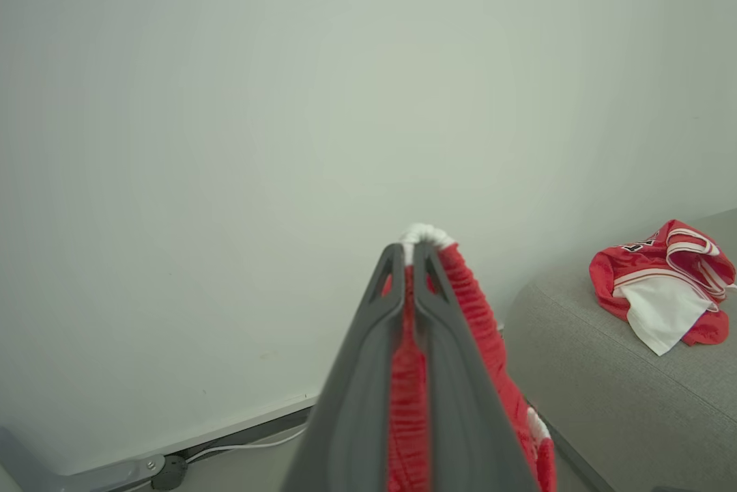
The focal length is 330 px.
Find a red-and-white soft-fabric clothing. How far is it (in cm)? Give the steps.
Location: (664, 277)
Endpoints: (646, 239), (692, 344)
Size in the image = √((692 − 646)² + (344 − 239)²) = 115 px
Physical size ≈ 15.7 cm
Distance from the camera = focal length × physical size ÷ size in the image = 330 × 15.7 ÷ 115 = 45.1 cm
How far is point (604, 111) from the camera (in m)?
0.709
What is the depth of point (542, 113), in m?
0.649
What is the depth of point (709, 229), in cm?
68.3
